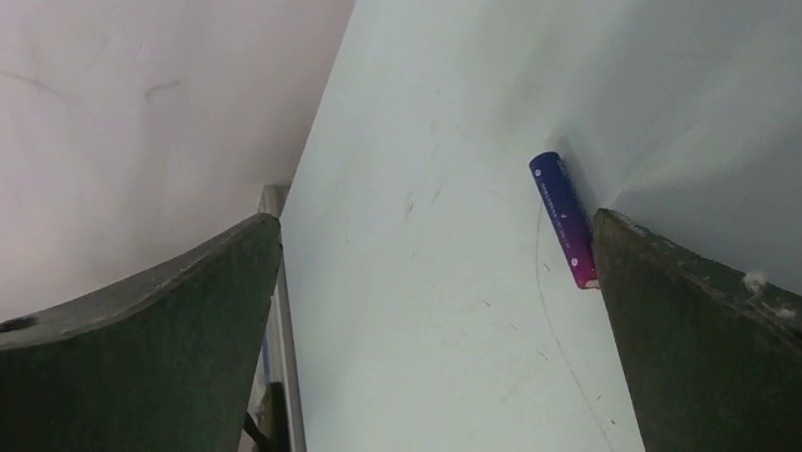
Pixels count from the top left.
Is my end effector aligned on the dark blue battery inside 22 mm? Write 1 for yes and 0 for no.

0

